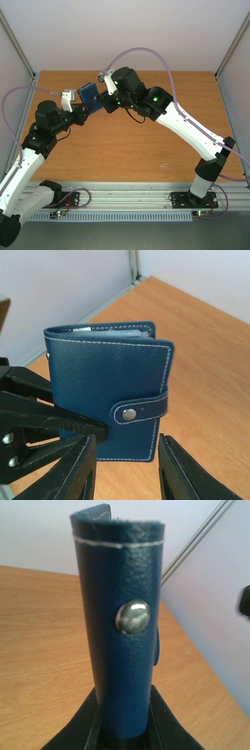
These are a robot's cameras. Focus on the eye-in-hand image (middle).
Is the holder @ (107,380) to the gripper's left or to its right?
Left.
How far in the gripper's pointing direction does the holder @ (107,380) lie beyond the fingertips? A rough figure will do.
2 inches.
